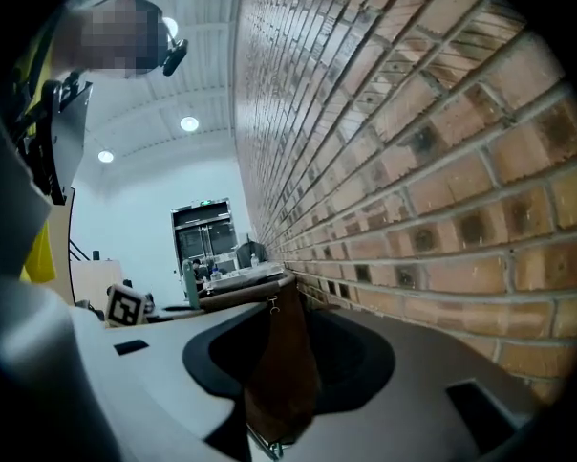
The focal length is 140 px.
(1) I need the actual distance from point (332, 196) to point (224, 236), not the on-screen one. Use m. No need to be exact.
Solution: 4.4
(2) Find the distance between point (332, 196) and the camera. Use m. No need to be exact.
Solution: 0.4
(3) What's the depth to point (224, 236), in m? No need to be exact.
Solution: 4.3
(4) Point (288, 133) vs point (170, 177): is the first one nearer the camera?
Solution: yes
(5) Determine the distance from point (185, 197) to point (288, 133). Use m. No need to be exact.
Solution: 4.9
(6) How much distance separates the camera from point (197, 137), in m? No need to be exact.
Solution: 4.3
